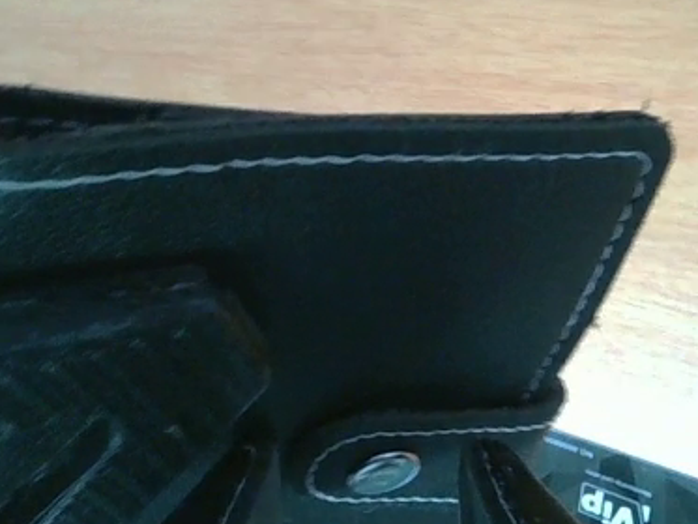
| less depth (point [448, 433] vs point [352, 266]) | point [352, 266] |
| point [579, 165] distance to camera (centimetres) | 7.3 |
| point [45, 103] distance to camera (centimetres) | 6.4 |
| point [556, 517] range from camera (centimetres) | 7.1 |
